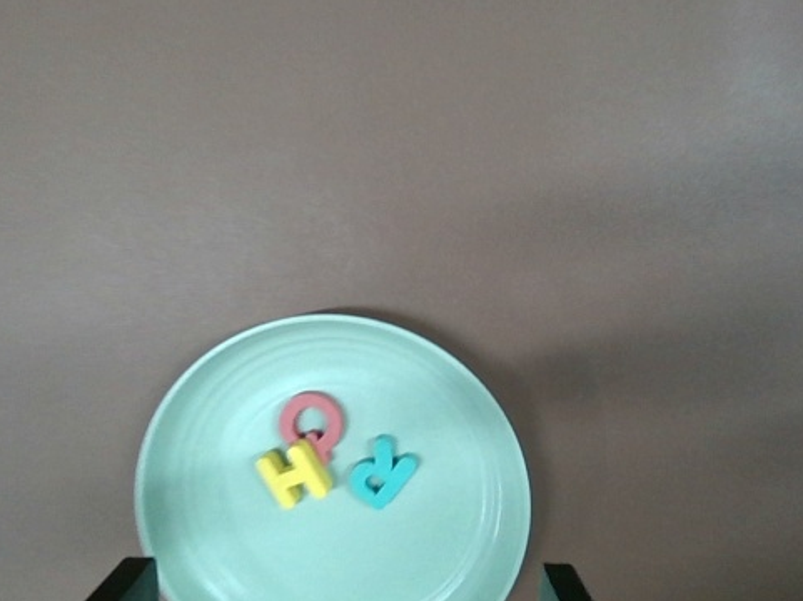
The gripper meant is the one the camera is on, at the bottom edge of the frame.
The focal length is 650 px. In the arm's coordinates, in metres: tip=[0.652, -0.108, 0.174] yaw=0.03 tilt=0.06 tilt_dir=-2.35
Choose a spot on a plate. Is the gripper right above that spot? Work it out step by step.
Plate: pixel (331, 593)
Spot straight below the gripper: (386, 426)
Offset right in the picture ≈ -0.032 m
Offset up in the picture ≈ -0.094 m
Picture right, in the arm's axes = (cos(yaw), sin(yaw)) = (cos(0.03), sin(0.03)) = (1.000, 0.030)
Picture up, in the arm's axes = (-sin(yaw), cos(yaw)) = (-0.030, 1.000)
Move = offset right × picture right + offset up × picture up = -0.032 × (1.000, 0.030) + (-0.094) × (-0.030, 1.000) = (-0.029, -0.095) m
New position = tip + move = (0.652, -0.108) + (-0.029, -0.095) = (0.623, -0.203) m
Length of the move = √((-0.029)² + (-0.095)²) = 0.099 m
Lined up (within 0.02 m)? 0.099 ≥ 0.02, so no
